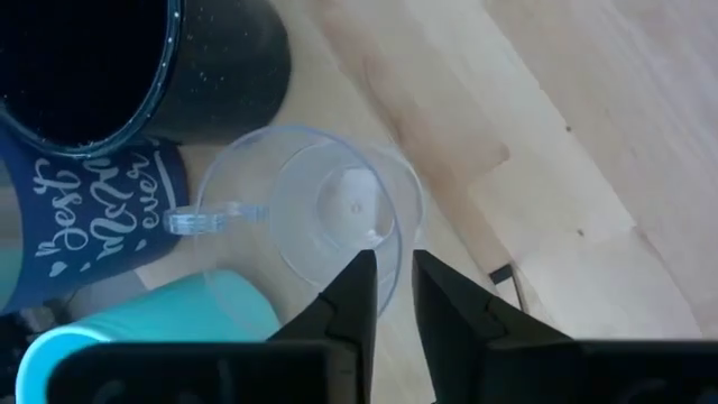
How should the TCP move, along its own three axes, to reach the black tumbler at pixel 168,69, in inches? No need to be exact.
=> left 3 in, up 2 in, forward 1 in
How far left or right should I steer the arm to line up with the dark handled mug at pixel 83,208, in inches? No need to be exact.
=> left 5 in
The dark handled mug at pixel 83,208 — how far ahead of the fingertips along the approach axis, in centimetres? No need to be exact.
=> ~5 cm
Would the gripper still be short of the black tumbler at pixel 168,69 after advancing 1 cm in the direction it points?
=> yes
